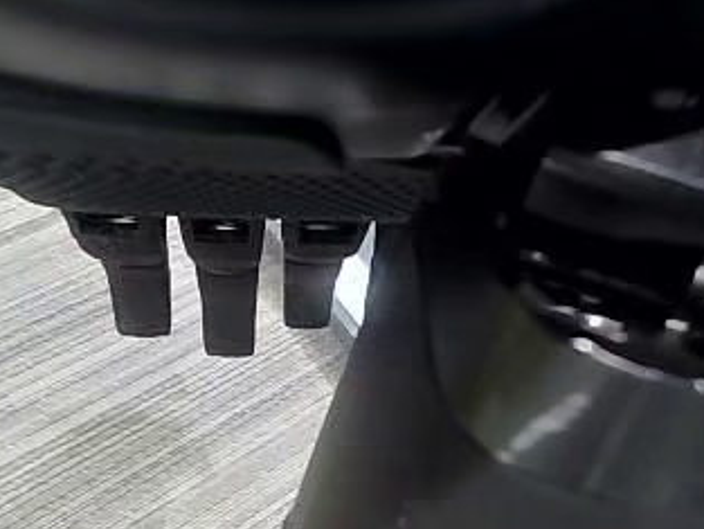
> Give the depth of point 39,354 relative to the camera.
57.3 cm
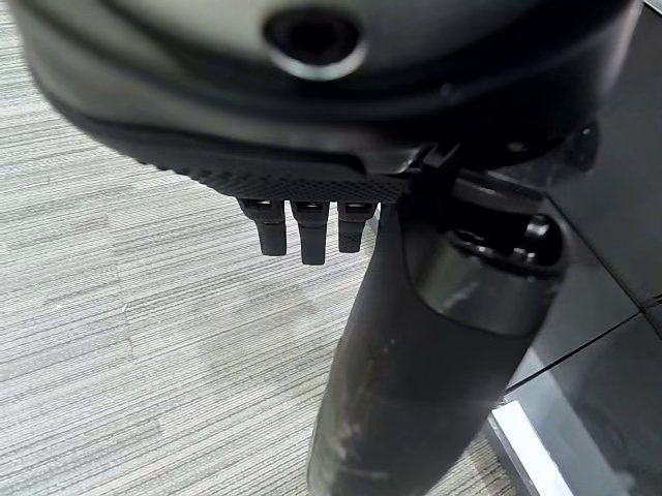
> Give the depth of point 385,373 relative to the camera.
6.7 cm
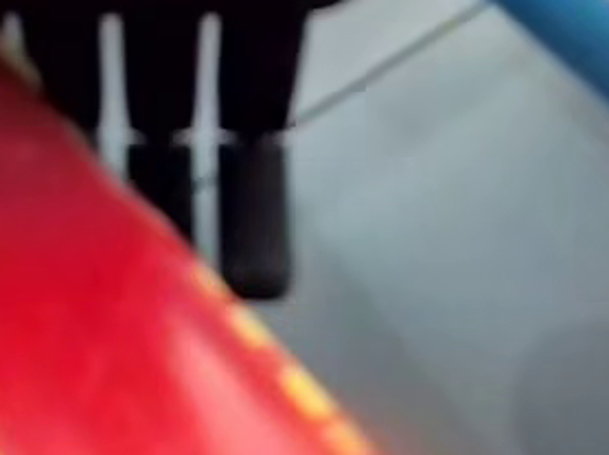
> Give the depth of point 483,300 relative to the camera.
23.2 cm
